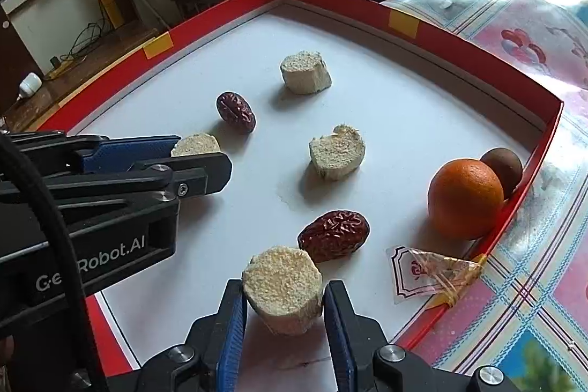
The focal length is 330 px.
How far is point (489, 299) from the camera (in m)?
0.121
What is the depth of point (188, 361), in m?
0.075
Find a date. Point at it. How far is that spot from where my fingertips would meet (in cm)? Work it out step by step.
Where the fingertips would meet: at (282, 298), depth ≈ 12.9 cm
Date: at (335, 235), depth ≈ 13.1 cm
Forward = object depth − fingertip depth = 13.1 − 12.9 = 0.2 cm
Right of the fingertips ≈ 2.1 cm
Down from the fingertips ≈ -2.6 cm
Straight-line distance = √(forward² + right² + down²) = √(0.2² + 2.1² + (-2.6)²) = 3.3 cm
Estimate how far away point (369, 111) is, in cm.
18.1
